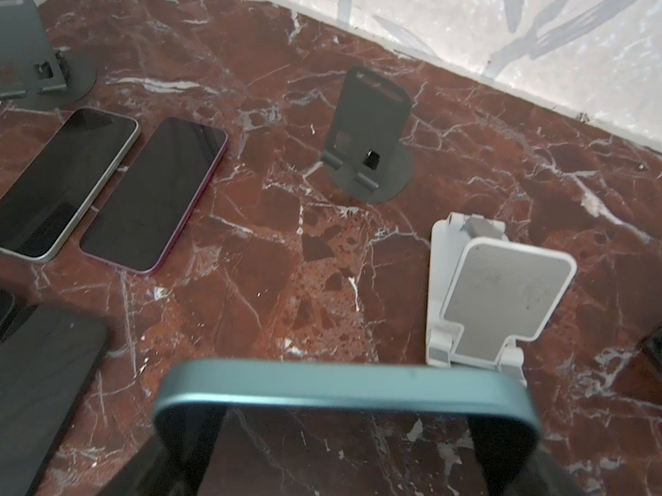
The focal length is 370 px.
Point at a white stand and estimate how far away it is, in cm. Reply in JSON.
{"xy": [501, 282], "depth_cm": 22.6}
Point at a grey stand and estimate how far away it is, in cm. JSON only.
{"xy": [45, 77], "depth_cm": 36.4}
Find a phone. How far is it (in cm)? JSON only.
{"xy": [27, 227], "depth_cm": 30.8}
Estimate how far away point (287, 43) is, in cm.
45.0
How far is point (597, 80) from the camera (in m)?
0.41
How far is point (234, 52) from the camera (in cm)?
43.8
